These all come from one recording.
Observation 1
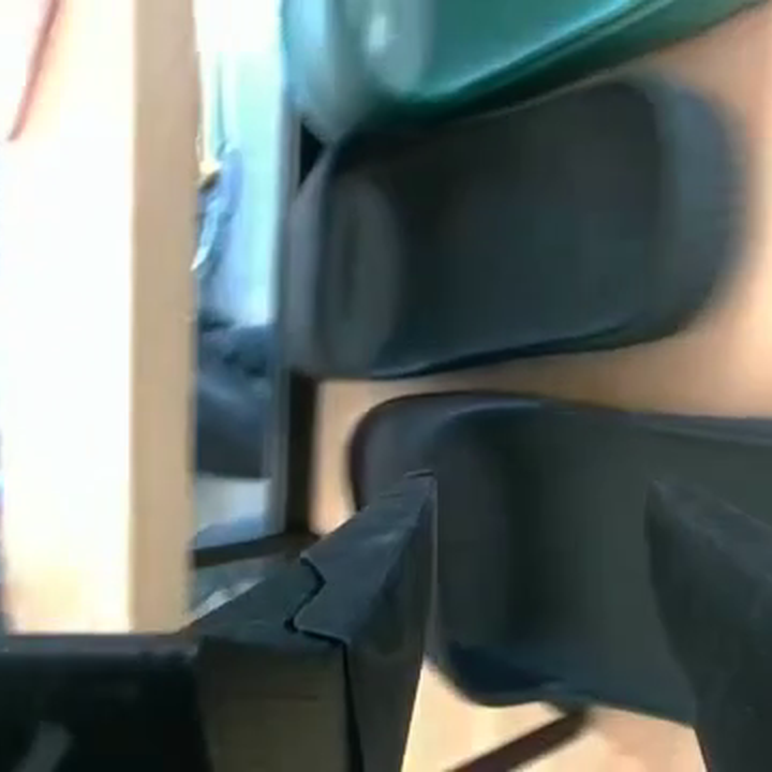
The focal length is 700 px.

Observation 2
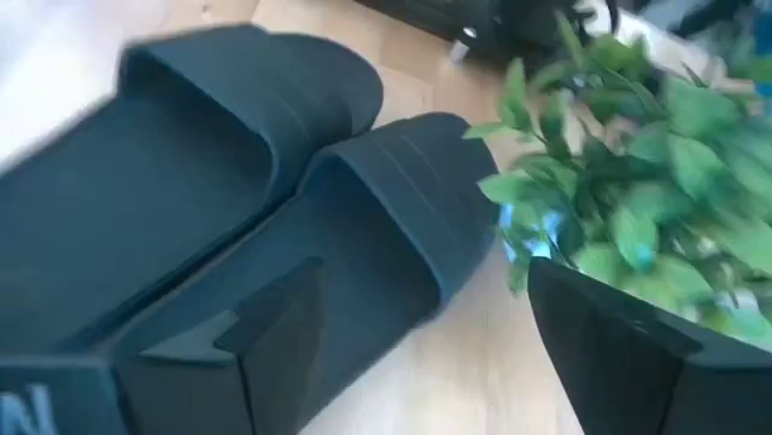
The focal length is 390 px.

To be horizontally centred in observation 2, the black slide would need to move right.
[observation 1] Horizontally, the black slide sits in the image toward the right.
